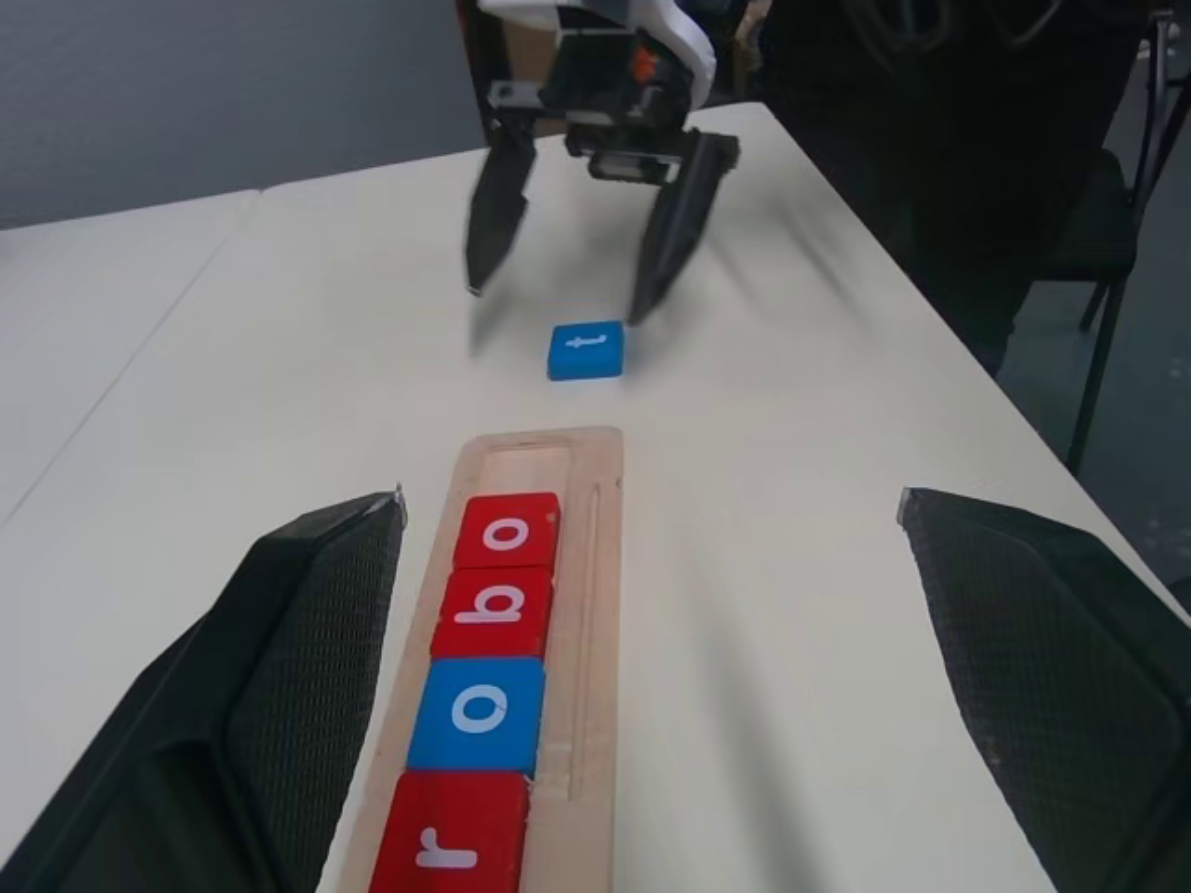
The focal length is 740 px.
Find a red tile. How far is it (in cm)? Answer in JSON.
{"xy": [494, 614], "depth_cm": 22.5}
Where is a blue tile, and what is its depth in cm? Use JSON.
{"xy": [588, 348], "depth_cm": 33.7}
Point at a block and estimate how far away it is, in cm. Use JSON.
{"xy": [477, 720], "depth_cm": 19.7}
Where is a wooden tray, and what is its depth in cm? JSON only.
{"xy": [577, 464], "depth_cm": 28.7}
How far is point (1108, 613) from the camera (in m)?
0.066
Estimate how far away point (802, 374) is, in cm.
31.4
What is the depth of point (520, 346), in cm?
36.3
